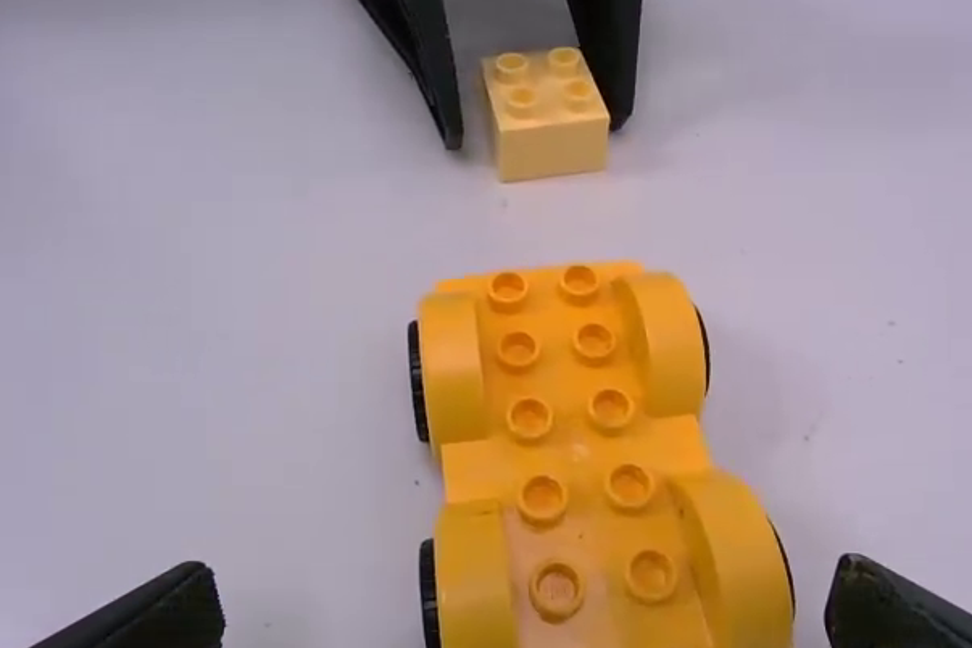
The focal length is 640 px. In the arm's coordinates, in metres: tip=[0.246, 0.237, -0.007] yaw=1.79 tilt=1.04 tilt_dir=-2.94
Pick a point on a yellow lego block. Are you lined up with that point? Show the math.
Yellow lego block: pixel (550, 115)
Spot straight below the gripper: (521, 603)
Gap right in the image ≈ 0.009 m
Gap up in the image ≈ 0.134 m
Image right, in the arm's axes = (cos(yaw), sin(yaw)) = (cos(1.79), sin(1.79)) = (-0.217, 0.976)
Image up, in the arm's axes = (-sin(yaw), cos(yaw)) = (-0.976, -0.217)
Move = gap right × image right + gap up × image up = 0.009 × (-0.217, 0.976) + 0.134 × (-0.976, -0.217) = (-0.133, -0.020) m
Goal = tip + move = (0.246, 0.237) + (-0.133, -0.020) = (0.113, 0.217) m
Length of the move = √((-0.133)² + (-0.020)²) = 0.134 m
Lined up (within 0.02 m)? 0.134 ≥ 0.02, so no
